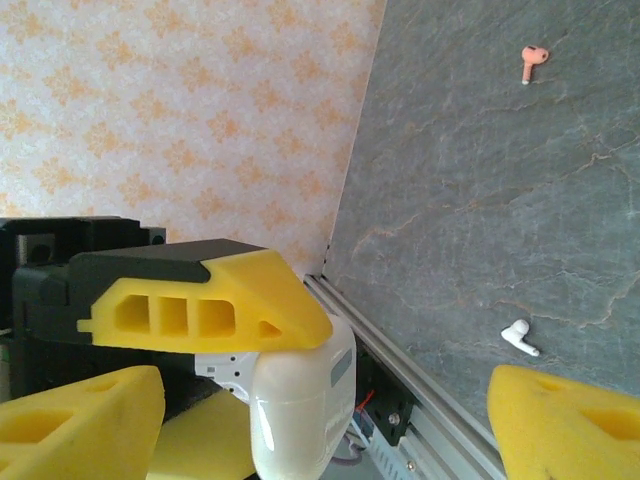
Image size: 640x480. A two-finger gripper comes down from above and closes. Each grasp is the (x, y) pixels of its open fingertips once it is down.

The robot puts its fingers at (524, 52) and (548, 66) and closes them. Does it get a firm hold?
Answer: Yes

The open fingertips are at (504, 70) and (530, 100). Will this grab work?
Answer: No

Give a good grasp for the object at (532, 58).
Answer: [[520, 44], [553, 75]]

